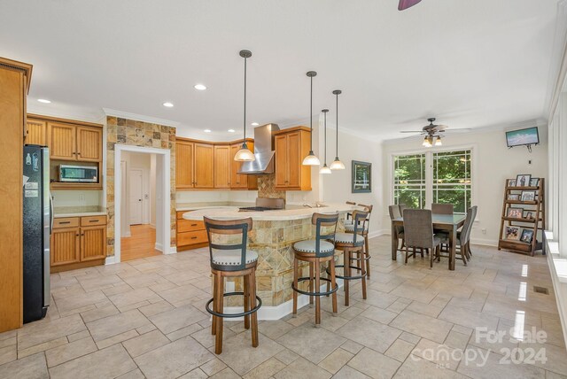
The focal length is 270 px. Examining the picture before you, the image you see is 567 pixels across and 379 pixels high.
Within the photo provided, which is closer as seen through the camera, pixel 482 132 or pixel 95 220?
pixel 95 220

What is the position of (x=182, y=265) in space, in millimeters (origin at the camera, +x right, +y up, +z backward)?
(-1753, -1309, -4668)

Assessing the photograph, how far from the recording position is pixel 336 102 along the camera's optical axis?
168 inches

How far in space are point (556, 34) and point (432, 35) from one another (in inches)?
43.3

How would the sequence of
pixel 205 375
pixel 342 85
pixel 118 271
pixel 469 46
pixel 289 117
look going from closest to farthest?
1. pixel 205 375
2. pixel 469 46
3. pixel 342 85
4. pixel 118 271
5. pixel 289 117

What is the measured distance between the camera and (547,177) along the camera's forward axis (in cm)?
529

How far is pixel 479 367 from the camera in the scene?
2.00 m

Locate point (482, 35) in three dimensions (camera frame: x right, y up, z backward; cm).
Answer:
(180, 139, -245)

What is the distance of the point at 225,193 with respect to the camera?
7320 mm

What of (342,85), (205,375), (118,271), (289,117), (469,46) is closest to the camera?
(205,375)

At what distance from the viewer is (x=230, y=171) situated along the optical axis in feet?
21.7

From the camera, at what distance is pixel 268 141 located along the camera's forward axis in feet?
18.3

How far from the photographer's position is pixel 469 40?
252 centimetres

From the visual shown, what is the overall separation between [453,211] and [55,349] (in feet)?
22.3

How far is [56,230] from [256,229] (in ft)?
11.6

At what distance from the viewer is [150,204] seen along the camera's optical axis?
9477 millimetres

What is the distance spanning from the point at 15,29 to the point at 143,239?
5429 millimetres

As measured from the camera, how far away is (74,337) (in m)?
2.41

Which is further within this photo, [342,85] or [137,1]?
[342,85]

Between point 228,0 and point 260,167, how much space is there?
3756 millimetres

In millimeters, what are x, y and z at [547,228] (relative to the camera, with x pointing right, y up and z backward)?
(5077, -742, -5203)

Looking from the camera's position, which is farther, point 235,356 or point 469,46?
point 469,46

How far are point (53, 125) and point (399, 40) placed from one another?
5.25 m
